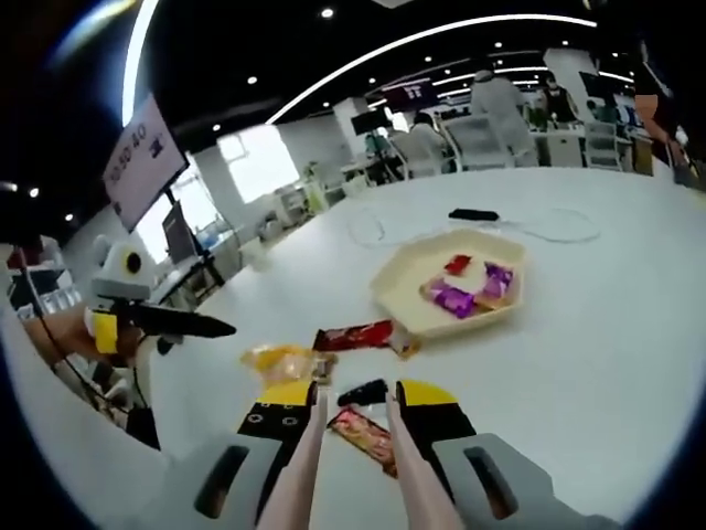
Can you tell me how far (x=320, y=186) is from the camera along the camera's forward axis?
3680 mm

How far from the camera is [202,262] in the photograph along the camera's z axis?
71.6cm

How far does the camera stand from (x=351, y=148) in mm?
5461

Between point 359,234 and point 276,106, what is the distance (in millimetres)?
4815

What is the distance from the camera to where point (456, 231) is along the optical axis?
350 mm

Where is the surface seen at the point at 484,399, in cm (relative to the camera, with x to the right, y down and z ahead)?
(10.8, 10.5, 15.5)

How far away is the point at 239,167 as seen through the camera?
416.9cm

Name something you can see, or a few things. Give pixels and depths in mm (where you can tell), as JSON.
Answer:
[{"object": "worktop", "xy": [596, 331]}, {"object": "red snack", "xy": [364, 433], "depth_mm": 159}, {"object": "tray", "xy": [410, 300], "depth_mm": 296}]

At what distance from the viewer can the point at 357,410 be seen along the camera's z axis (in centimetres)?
19.2

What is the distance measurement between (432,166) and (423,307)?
1.955 m

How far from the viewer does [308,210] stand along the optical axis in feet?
13.867

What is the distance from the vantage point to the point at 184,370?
0.344 m

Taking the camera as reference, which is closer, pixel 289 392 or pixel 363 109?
pixel 289 392

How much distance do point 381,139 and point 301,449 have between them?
4.145m

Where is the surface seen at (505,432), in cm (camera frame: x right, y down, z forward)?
(11.4, 12.2, 12.1)

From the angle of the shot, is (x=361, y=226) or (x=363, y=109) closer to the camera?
(x=361, y=226)

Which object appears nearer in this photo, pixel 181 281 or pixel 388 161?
pixel 181 281

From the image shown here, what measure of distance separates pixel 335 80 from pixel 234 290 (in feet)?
17.596
